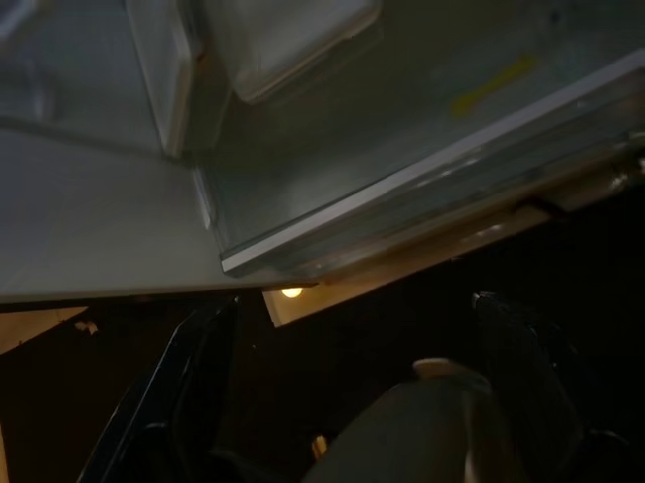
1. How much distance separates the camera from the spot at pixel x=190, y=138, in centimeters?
41.9cm.
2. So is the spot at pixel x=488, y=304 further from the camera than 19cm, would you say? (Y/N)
N.
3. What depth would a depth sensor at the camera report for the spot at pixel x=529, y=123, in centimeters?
30.5cm.
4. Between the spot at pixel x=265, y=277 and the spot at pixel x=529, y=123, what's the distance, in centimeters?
30.6cm.
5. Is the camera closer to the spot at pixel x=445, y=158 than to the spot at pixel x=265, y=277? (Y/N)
Y.
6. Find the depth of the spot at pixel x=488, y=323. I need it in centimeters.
9.9cm.
